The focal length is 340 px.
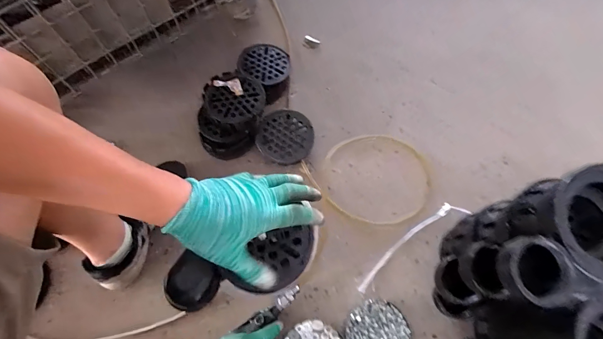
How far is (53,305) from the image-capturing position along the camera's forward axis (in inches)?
26.81

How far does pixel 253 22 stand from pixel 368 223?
585mm

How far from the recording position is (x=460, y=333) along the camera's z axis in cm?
68.4

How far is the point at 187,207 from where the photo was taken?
1.116ft

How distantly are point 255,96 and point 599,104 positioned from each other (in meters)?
0.91

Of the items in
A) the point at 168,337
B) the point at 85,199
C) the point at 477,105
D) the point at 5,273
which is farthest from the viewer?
the point at 477,105

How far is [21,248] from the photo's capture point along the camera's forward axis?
379 mm

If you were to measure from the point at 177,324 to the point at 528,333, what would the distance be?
63.7 centimetres

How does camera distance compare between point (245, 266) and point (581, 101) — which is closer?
point (245, 266)

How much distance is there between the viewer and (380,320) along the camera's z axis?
688 mm

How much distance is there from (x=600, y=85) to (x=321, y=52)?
29.74 inches

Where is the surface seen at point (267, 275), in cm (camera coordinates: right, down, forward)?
(-3.8, 12.0, 37.9)

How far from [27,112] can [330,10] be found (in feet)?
2.79

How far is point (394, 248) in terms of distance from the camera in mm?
742

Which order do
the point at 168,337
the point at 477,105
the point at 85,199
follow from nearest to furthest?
the point at 85,199, the point at 168,337, the point at 477,105

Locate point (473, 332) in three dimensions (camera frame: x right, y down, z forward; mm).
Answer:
(344, 327, 677)

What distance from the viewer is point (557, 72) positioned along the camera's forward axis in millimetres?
884

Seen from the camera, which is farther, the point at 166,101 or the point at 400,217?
the point at 166,101

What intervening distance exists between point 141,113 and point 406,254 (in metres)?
0.77

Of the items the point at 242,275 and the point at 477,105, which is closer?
the point at 242,275

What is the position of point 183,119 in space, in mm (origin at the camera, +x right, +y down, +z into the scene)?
(-328, -140, 935)

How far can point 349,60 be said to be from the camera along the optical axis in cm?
87.5

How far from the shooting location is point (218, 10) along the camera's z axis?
74.1 cm
